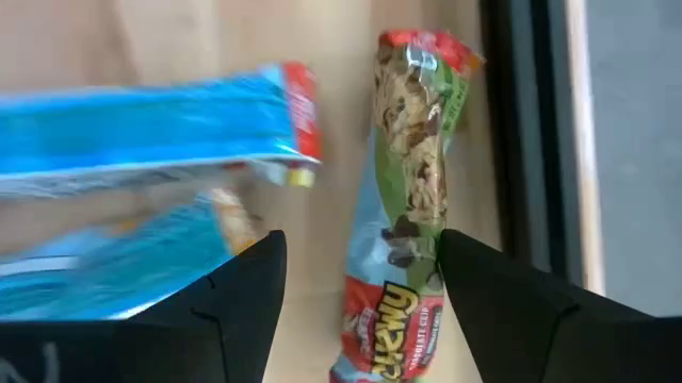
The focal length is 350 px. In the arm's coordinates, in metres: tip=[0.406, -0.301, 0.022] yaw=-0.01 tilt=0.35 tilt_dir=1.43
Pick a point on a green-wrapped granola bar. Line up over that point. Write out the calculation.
Green-wrapped granola bar: pixel (410, 192)
Where the gripper would land: (370, 246)
Offset right in the picture ≈ 0.012 m
Offset up in the picture ≈ 0.018 m
Picture right, in the arm's axes = (cos(yaw), sin(yaw)) = (cos(-0.01), sin(-0.01)) = (1.000, -0.010)
Picture up, in the arm's axes = (-sin(yaw), cos(yaw)) = (0.010, 1.000)
Move = offset right × picture right + offset up × picture up = 0.012 × (1.000, -0.010) + 0.018 × (0.010, 1.000) = (0.012, 0.018) m
New position = tip + move = (0.406, -0.301) + (0.012, 0.018) = (0.418, -0.283) m
Distance to move = √(0.012² + 0.018²) = 0.022 m
Lined up already (within 0.02 m)? 0.022 ≥ 0.02, so no
